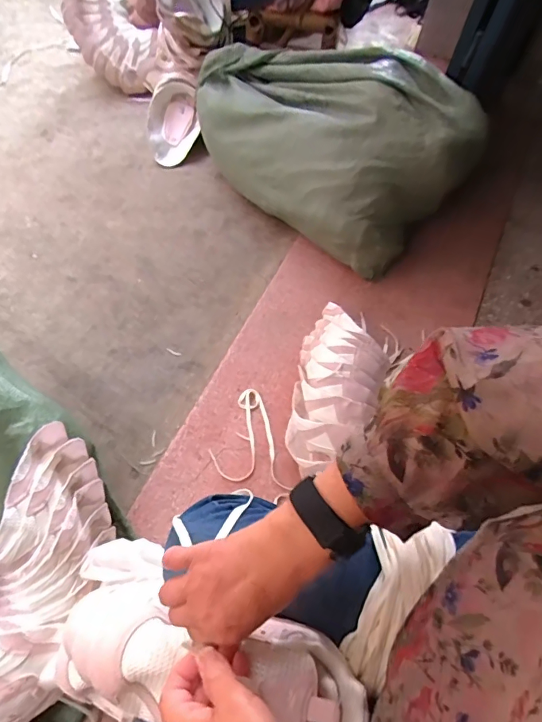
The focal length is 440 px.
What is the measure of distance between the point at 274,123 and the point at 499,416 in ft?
3.42

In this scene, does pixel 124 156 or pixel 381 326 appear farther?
pixel 124 156

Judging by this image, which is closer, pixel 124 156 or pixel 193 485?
pixel 193 485

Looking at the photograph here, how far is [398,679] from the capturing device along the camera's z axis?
327mm

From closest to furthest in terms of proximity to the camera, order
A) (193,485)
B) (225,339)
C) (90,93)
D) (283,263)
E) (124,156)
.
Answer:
(193,485)
(225,339)
(283,263)
(124,156)
(90,93)

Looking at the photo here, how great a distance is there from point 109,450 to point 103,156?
3.312 ft

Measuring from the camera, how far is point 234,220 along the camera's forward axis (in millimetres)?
1297

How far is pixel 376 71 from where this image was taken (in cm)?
101.9

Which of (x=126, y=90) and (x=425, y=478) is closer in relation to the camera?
(x=425, y=478)

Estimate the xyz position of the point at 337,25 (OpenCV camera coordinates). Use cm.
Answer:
(21.9, -109.8, 145.5)

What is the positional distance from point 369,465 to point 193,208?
1.19 meters

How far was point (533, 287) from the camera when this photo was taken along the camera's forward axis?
1210 millimetres

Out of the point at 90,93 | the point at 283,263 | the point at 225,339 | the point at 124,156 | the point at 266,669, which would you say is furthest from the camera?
the point at 90,93

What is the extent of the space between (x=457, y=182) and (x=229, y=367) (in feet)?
2.46

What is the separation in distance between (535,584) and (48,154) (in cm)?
164.7

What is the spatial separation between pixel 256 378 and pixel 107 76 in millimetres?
1287

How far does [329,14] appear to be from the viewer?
1417mm

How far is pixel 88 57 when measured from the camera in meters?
1.52

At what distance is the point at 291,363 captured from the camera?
104.7 centimetres

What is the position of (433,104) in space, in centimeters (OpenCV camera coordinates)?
(36.9, -58.1, 100.8)

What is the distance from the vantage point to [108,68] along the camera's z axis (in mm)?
1531

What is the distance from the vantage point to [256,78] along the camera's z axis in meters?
1.18

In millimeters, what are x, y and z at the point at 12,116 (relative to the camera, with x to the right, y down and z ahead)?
(-898, -848, 1545)
